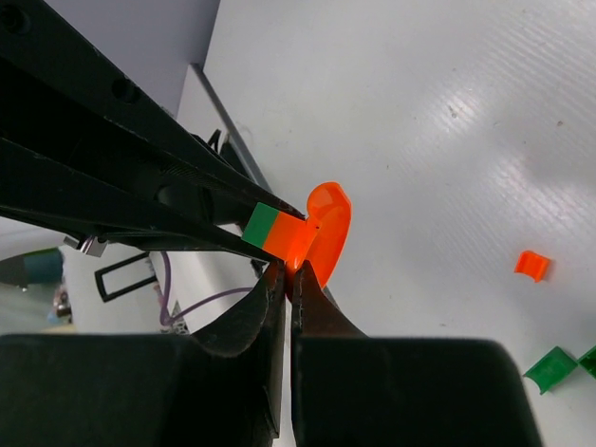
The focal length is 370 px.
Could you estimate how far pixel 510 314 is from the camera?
0.271m

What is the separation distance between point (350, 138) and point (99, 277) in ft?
5.634

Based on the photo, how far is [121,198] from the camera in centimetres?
12.7

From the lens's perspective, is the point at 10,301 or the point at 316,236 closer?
the point at 316,236

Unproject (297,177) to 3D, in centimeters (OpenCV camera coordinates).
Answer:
(0.0, -5.6, 46.3)

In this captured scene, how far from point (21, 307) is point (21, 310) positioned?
0.020m

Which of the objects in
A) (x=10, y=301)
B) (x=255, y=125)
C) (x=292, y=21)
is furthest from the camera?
(x=10, y=301)

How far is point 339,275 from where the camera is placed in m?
0.422

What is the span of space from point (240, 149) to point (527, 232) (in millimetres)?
412

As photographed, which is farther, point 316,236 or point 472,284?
point 472,284

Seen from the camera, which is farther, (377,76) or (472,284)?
(377,76)

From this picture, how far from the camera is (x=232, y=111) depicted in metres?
0.583

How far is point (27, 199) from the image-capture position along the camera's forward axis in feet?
0.375

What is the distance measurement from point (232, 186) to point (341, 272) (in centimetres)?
29.5

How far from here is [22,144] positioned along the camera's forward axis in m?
0.116

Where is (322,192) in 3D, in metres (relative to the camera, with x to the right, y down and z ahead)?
(0.009, -0.012, 0.144)

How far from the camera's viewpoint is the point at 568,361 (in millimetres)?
238

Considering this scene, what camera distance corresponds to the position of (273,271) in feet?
0.412

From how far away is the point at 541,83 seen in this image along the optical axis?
23.5 centimetres

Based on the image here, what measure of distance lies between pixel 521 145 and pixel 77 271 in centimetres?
267.5

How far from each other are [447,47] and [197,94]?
19.08 inches

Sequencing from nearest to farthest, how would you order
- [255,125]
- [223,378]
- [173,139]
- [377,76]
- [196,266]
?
[223,378]
[173,139]
[377,76]
[255,125]
[196,266]

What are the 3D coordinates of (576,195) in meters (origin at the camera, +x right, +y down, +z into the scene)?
(0.174, -0.017, 0.227)
